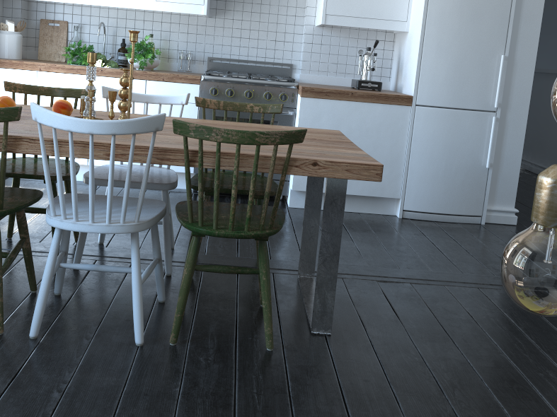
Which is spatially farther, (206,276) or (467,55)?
(467,55)

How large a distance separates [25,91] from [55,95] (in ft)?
0.49

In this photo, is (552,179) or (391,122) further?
(391,122)

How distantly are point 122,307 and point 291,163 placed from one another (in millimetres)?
962

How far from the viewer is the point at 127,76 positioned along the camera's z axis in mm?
2666

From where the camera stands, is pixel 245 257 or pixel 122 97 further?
pixel 245 257

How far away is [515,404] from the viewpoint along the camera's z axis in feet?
7.08

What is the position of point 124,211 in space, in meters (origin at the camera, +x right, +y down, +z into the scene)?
(-0.54, 0.01, 2.16)

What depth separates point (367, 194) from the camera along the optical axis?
176 inches

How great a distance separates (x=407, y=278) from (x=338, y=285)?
16.2 inches

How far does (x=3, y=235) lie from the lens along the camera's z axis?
3.31 meters

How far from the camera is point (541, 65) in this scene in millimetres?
7136

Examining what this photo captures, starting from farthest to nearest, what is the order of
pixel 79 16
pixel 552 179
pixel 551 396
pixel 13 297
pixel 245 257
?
pixel 79 16, pixel 245 257, pixel 13 297, pixel 551 396, pixel 552 179

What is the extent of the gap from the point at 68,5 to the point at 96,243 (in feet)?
8.01

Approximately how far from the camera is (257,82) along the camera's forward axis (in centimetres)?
439

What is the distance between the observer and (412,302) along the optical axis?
295 centimetres

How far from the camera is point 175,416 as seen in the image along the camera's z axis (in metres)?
1.89

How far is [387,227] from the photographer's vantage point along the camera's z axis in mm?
4237

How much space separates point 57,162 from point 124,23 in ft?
10.3

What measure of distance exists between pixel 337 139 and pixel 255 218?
679 mm

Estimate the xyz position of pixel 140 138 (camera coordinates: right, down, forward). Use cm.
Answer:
(-53, -27, 235)

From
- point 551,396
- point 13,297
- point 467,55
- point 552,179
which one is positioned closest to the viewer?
point 552,179

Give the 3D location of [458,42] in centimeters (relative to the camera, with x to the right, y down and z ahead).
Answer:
(124, -113, 421)
